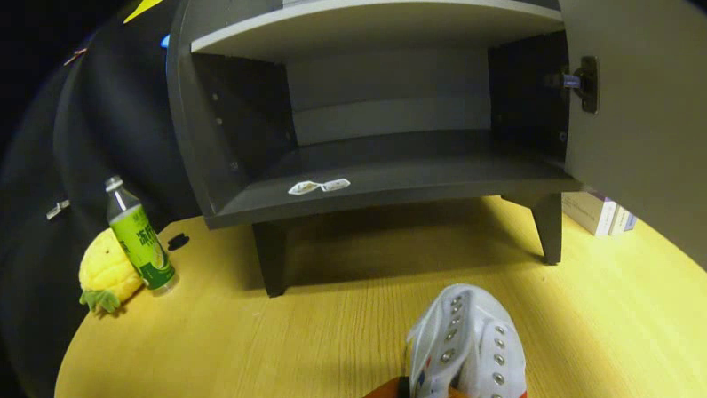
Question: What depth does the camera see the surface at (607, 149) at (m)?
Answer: 0.150 meters.

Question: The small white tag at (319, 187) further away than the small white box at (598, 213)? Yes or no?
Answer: No.

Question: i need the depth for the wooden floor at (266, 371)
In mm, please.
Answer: 205 millimeters.

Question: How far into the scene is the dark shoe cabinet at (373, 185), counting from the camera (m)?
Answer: 0.237 meters.

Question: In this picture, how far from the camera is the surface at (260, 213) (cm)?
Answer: 23.4 centimeters.

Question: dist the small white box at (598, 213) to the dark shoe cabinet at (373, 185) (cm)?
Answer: 32.0 centimeters.

